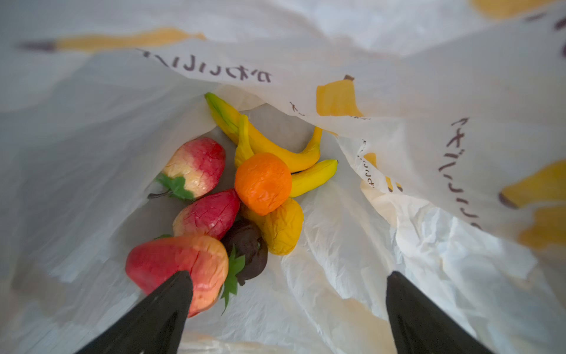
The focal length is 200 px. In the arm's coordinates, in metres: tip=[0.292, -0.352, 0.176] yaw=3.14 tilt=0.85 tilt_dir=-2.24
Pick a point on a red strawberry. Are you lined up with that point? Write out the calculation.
Red strawberry: pixel (195, 253)
Spot straight below the gripper: (223, 252)
Gap right in the image ≈ -0.022 m
Gap up in the image ≈ 0.001 m
Image right, in the arm's axes = (cos(yaw), sin(yaw)) = (cos(3.14), sin(3.14)) = (-1.000, 0.002)
Image up, in the arm's axes = (-sin(yaw), cos(yaw)) = (-0.002, -1.000)
Move = gap right · image right + gap up · image up = -0.022 · (-1.000, 0.002) + 0.001 · (-0.002, -1.000) = (0.022, -0.001) m
Goal = tip + move = (0.292, -0.352) + (0.022, -0.001) = (0.314, -0.353) m
Length of the move = √(0.022² + (-0.001)²) = 0.022 m
Lined up (within 0.02 m)? 0.022 ≥ 0.02, so no
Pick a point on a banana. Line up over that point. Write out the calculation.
Banana: pixel (315, 176)
Spot straight below the gripper: (223, 252)
Gap right in the image ≈ 0.152 m
Gap up in the image ≈ 0.077 m
Image right, in the arm's axes = (cos(yaw), sin(yaw)) = (cos(3.14), sin(3.14)) = (-1.000, 0.002)
Image up, in the arm's axes = (-sin(yaw), cos(yaw)) = (-0.002, -1.000)
Move = gap right · image right + gap up · image up = 0.152 · (-1.000, 0.002) + 0.077 · (-0.002, -1.000) = (-0.152, -0.077) m
Goal = tip + move = (0.292, -0.352) + (-0.152, -0.077) = (0.140, -0.429) m
Length of the move = √((-0.152)² + (-0.077)²) = 0.170 m
Already lined up (within 0.02 m)? 0.170 ≥ 0.02, so no
